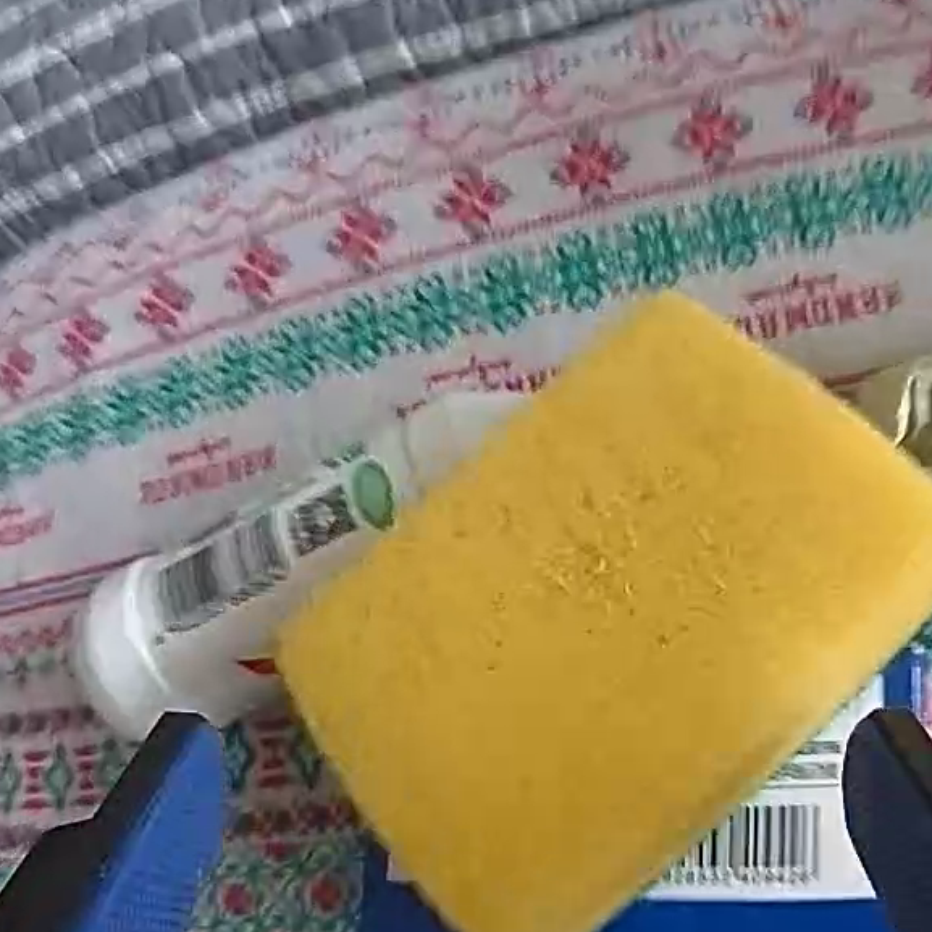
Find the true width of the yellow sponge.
8.4 cm.
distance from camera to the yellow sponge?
12.8 cm.
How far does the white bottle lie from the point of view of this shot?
17.4 cm.
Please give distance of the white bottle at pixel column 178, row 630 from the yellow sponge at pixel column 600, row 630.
8.8 cm.
